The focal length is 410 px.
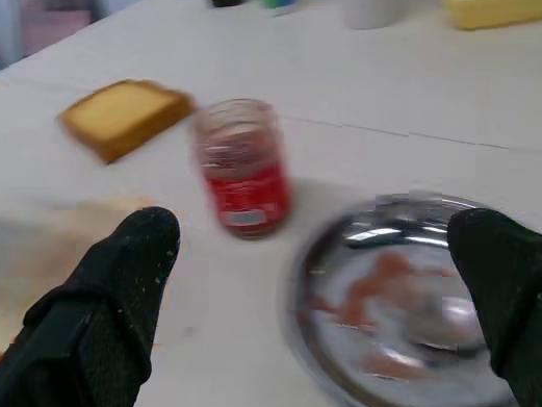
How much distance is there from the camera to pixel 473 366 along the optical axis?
0.19m

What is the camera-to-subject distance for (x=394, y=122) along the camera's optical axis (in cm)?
36.0

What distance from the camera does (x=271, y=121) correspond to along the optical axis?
25.4cm

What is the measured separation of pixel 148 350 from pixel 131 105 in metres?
0.40

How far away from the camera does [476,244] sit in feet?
0.29

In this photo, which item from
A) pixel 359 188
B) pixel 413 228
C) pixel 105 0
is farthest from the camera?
pixel 105 0

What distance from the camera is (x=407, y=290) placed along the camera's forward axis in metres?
0.23

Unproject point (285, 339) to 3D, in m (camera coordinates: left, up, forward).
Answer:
(-0.008, -0.073, 0.220)

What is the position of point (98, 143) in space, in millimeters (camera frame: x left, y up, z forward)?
(163, 57, 386)

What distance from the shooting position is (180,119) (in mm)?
430

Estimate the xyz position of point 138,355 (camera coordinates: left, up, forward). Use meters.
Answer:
(0.024, -0.028, 0.075)

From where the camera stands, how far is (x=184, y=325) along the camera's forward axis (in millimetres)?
240

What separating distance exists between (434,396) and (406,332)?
0.118 feet

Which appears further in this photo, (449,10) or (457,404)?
(449,10)

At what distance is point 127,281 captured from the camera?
73 millimetres

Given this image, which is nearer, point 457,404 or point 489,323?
point 489,323

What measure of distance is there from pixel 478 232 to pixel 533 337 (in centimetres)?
2.6

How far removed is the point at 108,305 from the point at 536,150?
328 mm

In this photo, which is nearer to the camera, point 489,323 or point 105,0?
point 489,323

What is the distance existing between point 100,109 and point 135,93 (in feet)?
0.14

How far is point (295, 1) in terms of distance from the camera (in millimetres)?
627

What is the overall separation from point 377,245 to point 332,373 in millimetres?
86

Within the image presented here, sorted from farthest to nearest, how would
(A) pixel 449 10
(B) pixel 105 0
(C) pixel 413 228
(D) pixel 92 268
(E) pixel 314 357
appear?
(B) pixel 105 0, (A) pixel 449 10, (C) pixel 413 228, (E) pixel 314 357, (D) pixel 92 268
